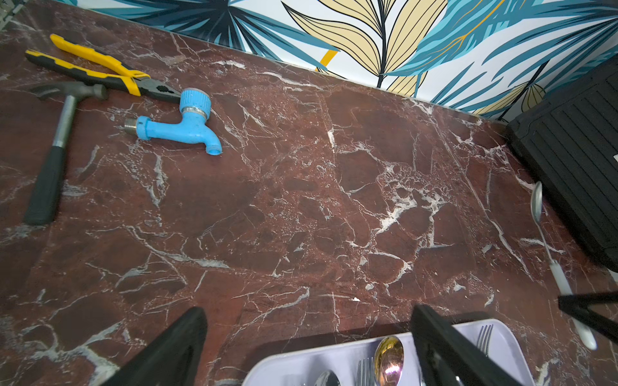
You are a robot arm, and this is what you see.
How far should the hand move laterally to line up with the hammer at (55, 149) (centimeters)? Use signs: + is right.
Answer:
-27.2
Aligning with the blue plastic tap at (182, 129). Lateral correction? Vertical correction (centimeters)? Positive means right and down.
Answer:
[-16.1, -3.0]
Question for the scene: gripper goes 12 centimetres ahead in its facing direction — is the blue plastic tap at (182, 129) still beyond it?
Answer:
Yes
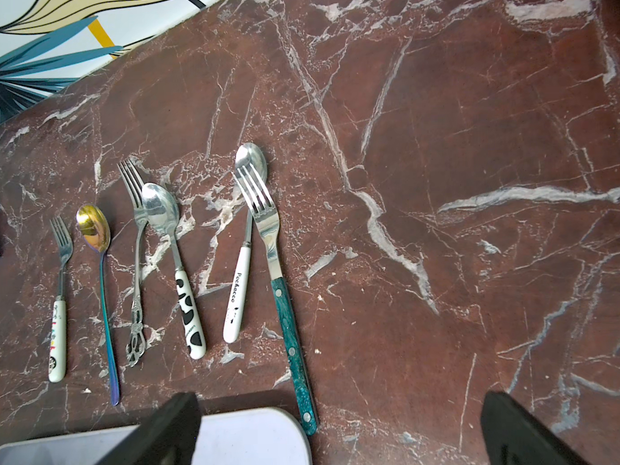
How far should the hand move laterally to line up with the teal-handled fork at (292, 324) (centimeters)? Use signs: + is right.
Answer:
-3.9
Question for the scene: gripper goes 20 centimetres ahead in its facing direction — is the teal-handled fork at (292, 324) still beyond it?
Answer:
No
